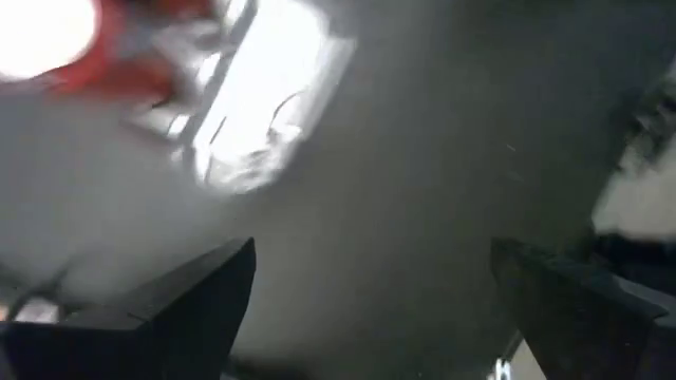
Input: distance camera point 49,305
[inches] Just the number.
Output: 11.6
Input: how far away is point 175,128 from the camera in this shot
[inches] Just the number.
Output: 11.4
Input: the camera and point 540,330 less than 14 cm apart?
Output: yep
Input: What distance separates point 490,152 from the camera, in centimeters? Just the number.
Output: 33.7
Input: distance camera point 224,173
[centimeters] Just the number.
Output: 30.2
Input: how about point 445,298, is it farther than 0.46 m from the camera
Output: nope
